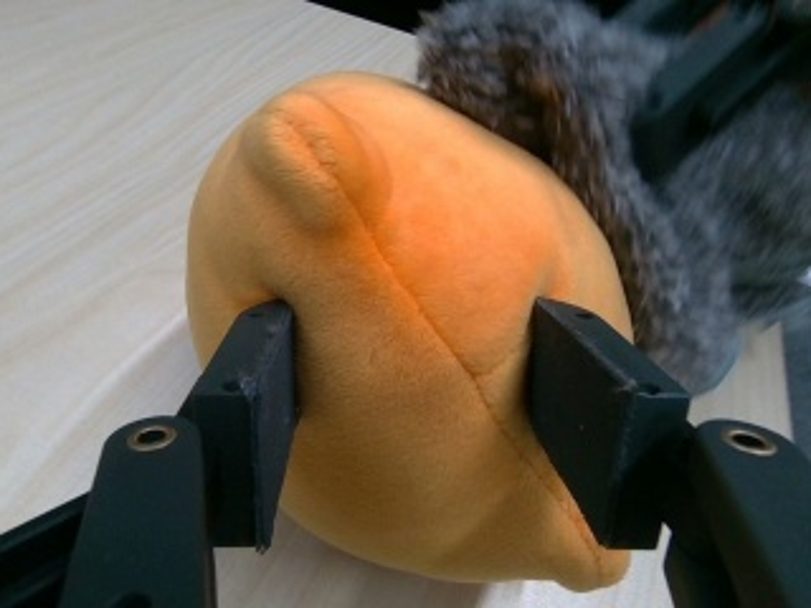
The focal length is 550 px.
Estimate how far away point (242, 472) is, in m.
0.070
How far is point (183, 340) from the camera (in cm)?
20.4
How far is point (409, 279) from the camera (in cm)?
8.8
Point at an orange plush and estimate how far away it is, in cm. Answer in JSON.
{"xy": [378, 216], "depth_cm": 8.8}
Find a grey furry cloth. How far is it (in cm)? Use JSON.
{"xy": [781, 198], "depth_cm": 14.3}
